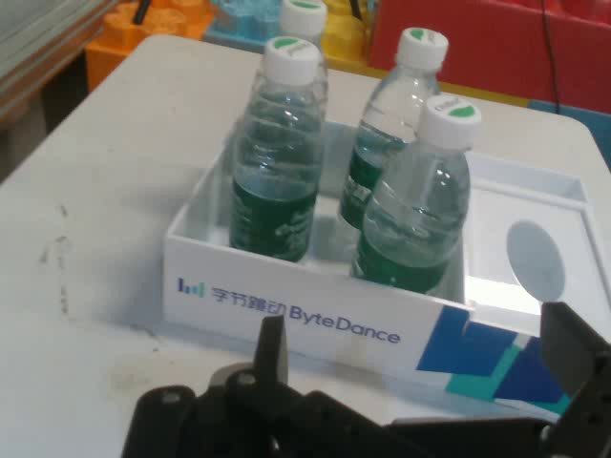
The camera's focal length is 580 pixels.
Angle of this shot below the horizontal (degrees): 39°
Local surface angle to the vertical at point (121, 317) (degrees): 90°
